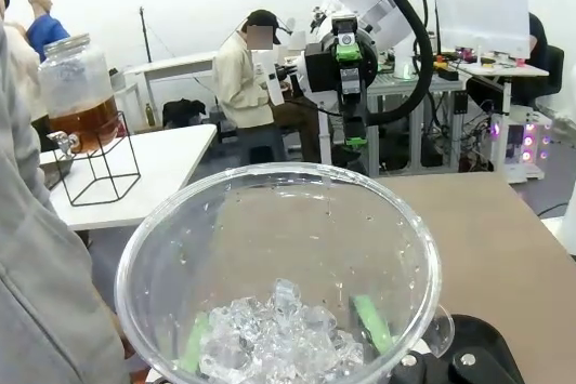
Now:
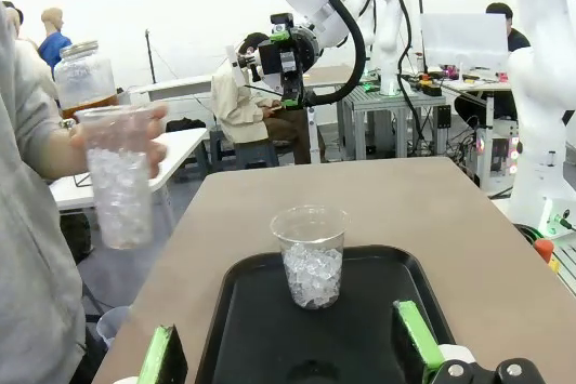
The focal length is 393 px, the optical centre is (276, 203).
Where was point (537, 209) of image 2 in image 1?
out of view
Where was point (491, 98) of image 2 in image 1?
[508, 84]
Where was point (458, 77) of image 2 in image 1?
[475, 60]
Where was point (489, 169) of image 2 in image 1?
[504, 156]
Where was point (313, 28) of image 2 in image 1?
[370, 30]
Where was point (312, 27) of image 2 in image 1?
[369, 29]
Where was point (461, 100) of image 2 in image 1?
[474, 82]
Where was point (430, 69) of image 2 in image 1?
[443, 50]
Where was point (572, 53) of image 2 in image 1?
out of view
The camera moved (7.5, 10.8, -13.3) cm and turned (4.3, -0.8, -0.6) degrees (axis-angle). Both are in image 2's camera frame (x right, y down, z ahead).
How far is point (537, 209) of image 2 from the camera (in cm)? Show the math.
Same point in image 1: out of view, so can't triangulate
Depth by eye ≈ 69.7 cm
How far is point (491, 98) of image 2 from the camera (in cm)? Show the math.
Same point in image 1: (508, 84)
Lens distortion: too large to triangulate
Depth by eye ≈ 215.0 cm
